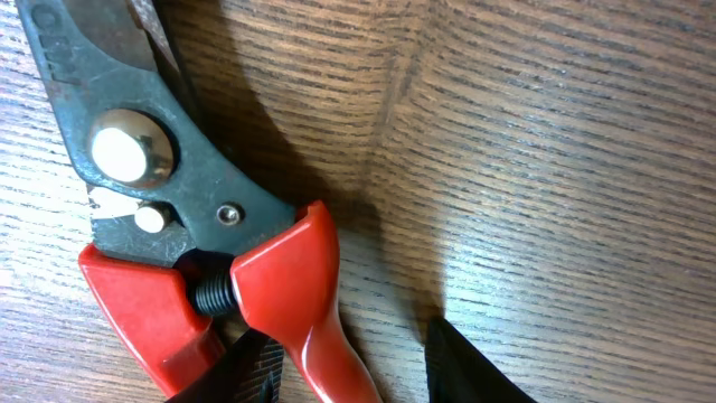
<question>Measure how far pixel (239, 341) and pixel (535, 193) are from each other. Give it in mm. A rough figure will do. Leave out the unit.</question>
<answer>70</answer>
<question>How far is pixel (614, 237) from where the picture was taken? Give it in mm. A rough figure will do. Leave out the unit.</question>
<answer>82</answer>
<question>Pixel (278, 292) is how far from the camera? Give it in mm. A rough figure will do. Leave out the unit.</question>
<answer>70</answer>
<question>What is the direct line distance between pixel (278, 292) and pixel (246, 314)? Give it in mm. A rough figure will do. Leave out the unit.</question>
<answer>8</answer>
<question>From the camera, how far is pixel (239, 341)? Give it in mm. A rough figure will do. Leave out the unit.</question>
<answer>75</answer>
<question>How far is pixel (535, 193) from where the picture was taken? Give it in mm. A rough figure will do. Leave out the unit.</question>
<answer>77</answer>
